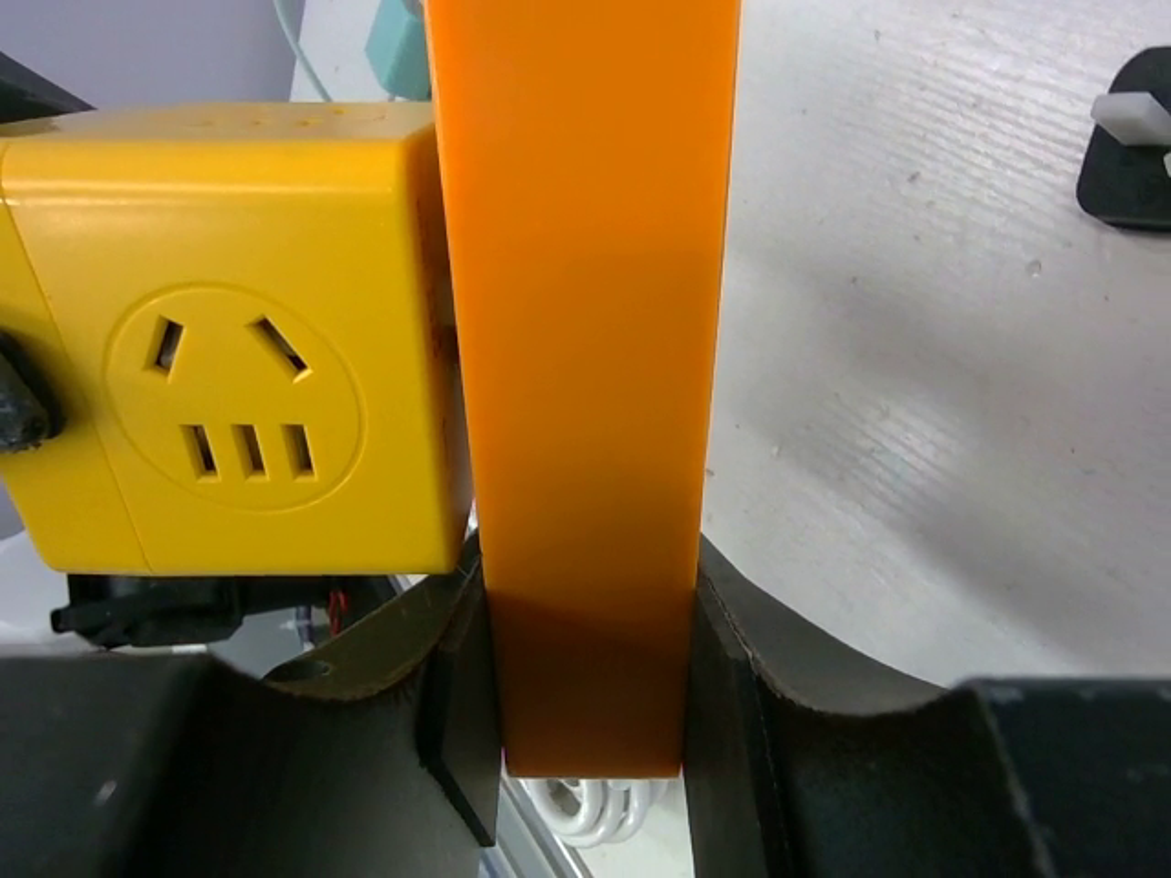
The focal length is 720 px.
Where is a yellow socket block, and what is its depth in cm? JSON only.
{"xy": [225, 291], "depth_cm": 7.9}
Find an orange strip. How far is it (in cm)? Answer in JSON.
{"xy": [582, 114], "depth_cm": 7.4}
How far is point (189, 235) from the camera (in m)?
0.08
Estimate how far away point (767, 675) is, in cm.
7.0
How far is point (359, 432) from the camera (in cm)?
8.7
